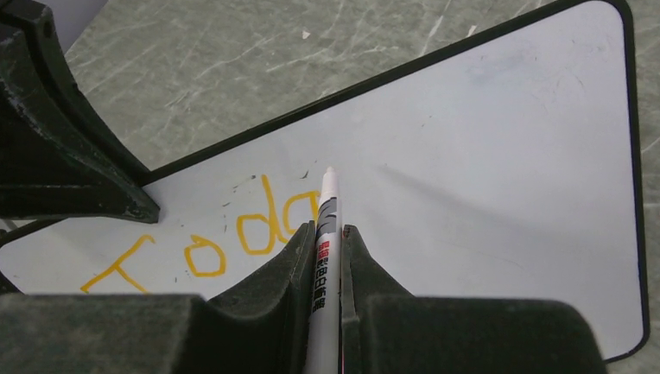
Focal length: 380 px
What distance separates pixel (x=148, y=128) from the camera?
509 millimetres
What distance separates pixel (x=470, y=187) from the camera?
234 millimetres
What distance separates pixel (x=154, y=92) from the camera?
520 millimetres
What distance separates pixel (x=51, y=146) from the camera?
185 millimetres
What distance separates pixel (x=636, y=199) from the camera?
236 millimetres
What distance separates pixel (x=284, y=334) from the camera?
70 millimetres
